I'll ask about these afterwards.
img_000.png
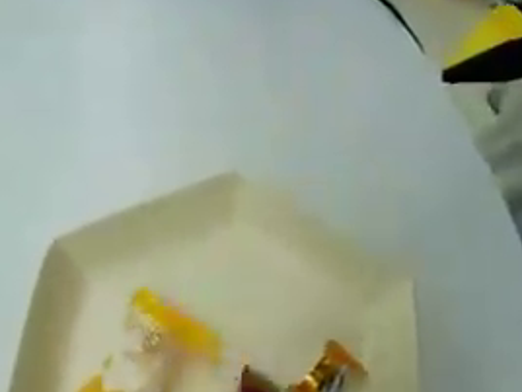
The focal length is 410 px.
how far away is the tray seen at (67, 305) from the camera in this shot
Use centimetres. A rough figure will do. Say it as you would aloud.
twenty centimetres
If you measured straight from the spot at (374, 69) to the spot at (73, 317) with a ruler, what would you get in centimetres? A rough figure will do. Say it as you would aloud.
thirty-three centimetres
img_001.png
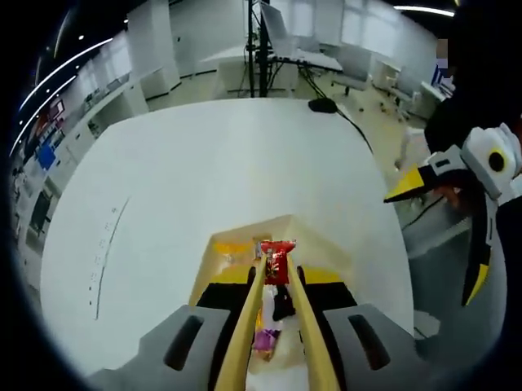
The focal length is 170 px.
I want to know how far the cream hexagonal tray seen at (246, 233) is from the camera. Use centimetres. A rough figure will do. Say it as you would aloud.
twenty-three centimetres
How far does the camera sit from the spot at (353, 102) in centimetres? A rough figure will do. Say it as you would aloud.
two hundred twenty-one centimetres
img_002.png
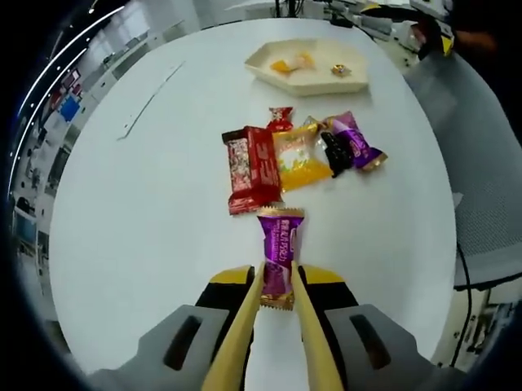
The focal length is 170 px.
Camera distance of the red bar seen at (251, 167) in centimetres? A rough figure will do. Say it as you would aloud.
sixteen centimetres
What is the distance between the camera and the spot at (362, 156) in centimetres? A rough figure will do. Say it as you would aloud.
sixteen centimetres
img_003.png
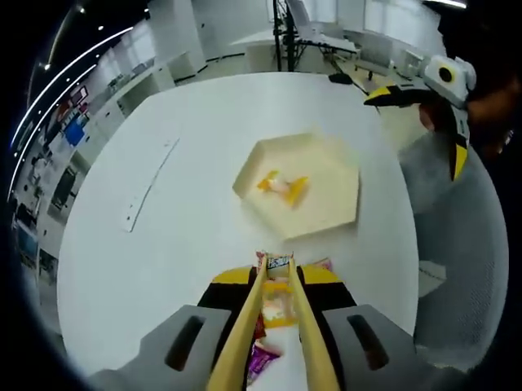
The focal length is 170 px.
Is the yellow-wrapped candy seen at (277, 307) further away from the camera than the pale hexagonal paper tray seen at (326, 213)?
no
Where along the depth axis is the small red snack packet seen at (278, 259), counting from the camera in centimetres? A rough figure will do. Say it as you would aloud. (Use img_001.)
thirteen centimetres
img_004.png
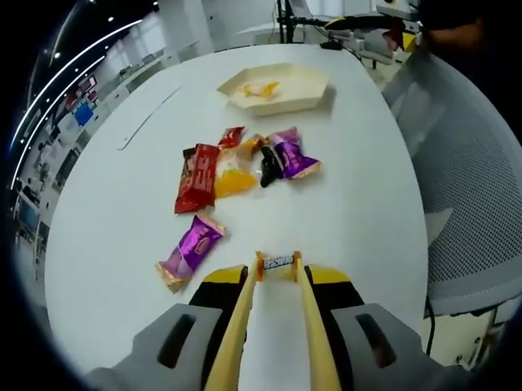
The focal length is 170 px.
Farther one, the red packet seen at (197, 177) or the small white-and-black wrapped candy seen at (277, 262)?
the red packet
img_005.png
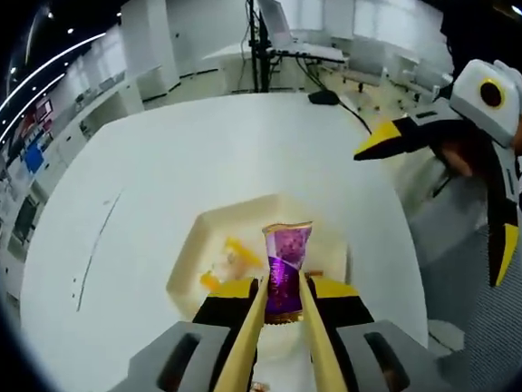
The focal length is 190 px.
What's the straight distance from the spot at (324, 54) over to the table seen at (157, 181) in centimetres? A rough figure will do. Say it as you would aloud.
sixty-six centimetres
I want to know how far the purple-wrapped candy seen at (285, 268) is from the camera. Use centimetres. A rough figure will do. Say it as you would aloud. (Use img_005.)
thirteen centimetres
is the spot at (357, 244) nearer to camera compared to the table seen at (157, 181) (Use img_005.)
yes
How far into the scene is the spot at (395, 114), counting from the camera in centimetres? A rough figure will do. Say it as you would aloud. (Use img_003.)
one hundred sixty-one centimetres
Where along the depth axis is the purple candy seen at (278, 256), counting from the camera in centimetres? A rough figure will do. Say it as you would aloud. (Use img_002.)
thirteen centimetres
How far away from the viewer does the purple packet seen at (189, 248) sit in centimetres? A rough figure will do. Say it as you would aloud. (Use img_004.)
fourteen centimetres
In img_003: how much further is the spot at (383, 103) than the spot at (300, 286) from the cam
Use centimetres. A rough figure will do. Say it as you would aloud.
twelve centimetres
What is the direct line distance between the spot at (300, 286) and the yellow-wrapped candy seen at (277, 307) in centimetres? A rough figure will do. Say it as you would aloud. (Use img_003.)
fifteen centimetres
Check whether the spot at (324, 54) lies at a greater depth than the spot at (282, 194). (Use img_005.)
yes
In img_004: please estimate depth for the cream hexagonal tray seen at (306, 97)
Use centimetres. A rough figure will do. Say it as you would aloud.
twenty-two centimetres
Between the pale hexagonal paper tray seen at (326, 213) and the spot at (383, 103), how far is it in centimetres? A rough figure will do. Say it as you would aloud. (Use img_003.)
twenty centimetres
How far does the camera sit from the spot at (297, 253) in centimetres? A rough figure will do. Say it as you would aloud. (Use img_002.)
fifteen centimetres
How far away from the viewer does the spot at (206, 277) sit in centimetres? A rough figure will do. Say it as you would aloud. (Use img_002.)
fifteen centimetres
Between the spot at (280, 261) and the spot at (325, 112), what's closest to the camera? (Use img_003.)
the spot at (280, 261)
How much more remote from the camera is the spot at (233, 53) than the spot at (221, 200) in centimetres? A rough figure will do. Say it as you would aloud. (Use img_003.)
two hundred ninety-eight centimetres
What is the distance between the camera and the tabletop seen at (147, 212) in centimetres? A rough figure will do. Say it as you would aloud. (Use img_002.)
eighteen centimetres
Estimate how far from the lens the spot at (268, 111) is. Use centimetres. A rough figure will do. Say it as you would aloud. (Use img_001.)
forty-eight centimetres
